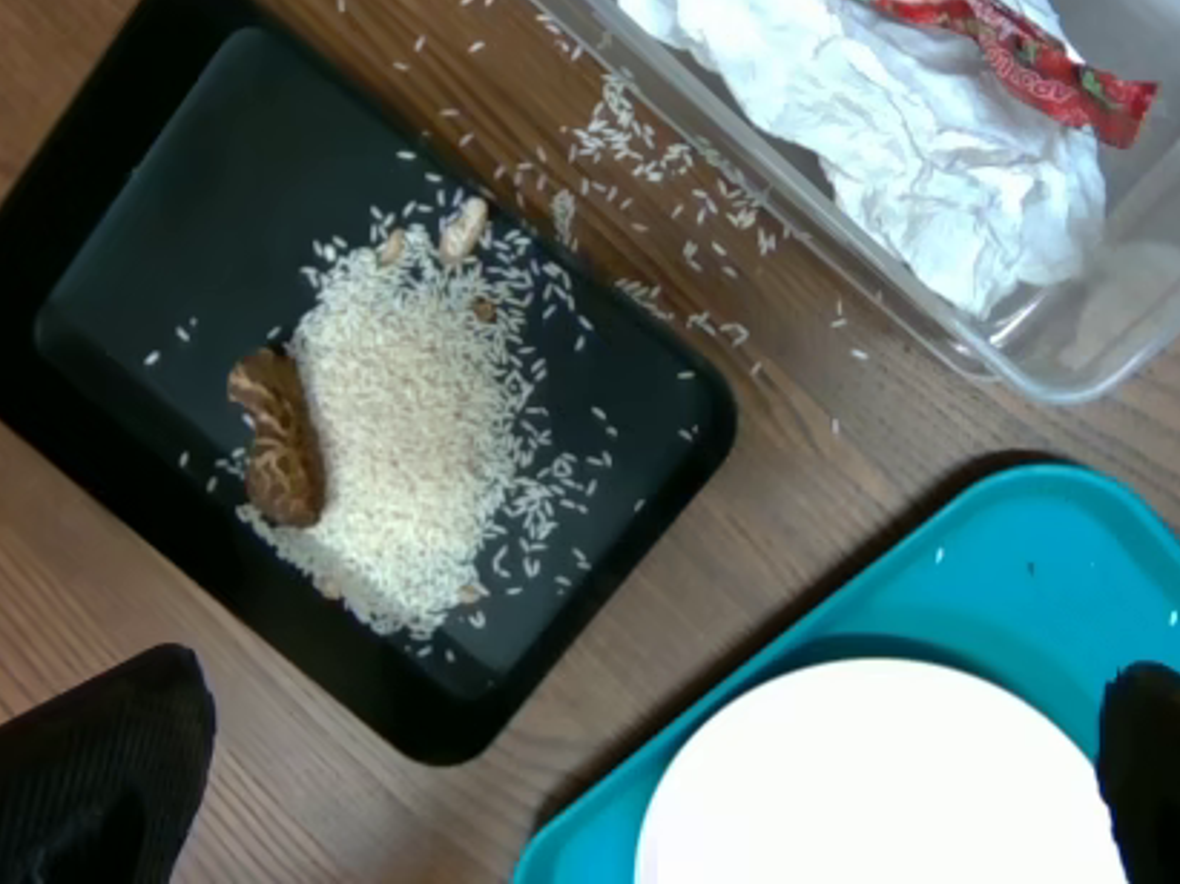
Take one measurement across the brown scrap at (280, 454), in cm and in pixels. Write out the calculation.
Actual span ≈ 6.9 cm
Edge pixels: (259, 352), (295, 527)
Span in the image = √((295 - 259)² + (527 - 352)²) = 179 px
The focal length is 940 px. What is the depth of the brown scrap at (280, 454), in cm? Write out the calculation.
Depth = focal length × actual span / span in the image = 940 × 6.9 / 179 = 36.2 cm
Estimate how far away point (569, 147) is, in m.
0.364
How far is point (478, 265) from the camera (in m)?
0.365
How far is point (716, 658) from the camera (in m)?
0.371
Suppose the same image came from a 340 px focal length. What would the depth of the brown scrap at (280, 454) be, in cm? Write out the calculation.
Depth = focal length × actual span / span in the image = 340 × 6.9 / 179 = 13.1 cm
